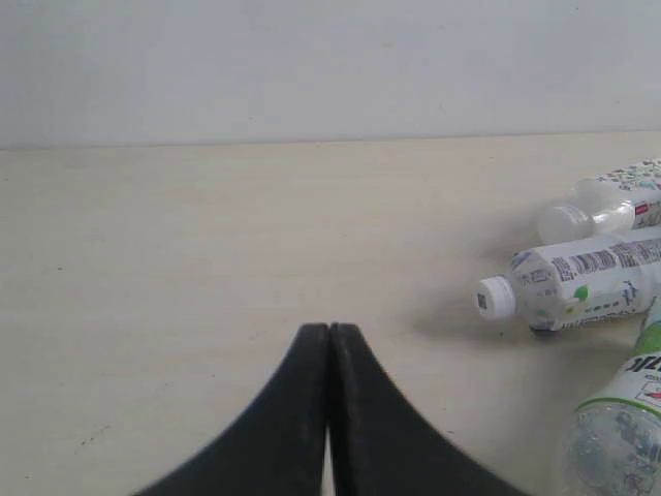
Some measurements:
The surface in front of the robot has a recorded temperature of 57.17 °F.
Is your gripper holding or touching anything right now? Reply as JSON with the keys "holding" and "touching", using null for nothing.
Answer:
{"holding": null, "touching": null}
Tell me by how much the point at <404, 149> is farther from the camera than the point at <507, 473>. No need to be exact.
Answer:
37 centimetres farther.
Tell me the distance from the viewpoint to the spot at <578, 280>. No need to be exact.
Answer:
It's about 34 centimetres away.
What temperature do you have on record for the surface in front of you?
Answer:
The recorded surface temperature is 57.17 °F.
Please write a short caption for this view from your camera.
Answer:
Bottles lie at the right side of a light tabletop as a dark gripper hovers nearby.
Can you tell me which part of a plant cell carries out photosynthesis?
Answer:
The chloroplast
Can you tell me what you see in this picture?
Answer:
A dark gripper points over a mostly empty, light wood-toned surface, with three labelled bottles lying at the right edge and a pale wall behind.
